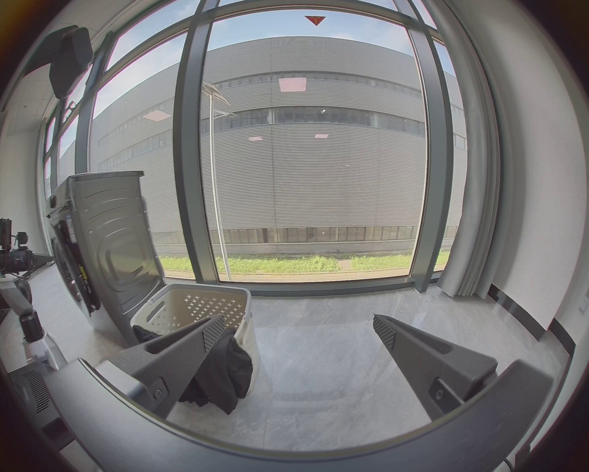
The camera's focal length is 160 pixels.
At what distance from the camera does the surface at <294, 142> appear? Roughly is fine.
764 mm from the camera.

Camera-to-surface at <344, 263> range? Roughly is fine.
It's roughly 991 mm from the lens.

How far back from the lens is the surface at <321, 288>? Roughly is fine.
Around 995 mm.

Could you estimate how far the surface at <310, 108> is from the camera? Roughly is fine.
701 mm from the camera.

Let me know the depth of the surface at <271, 223>. Roughly is fine.
I'd say 908 mm.

